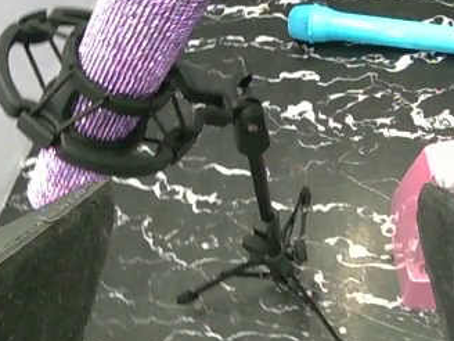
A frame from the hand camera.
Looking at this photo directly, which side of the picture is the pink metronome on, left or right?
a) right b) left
a
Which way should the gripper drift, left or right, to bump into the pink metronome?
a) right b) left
a
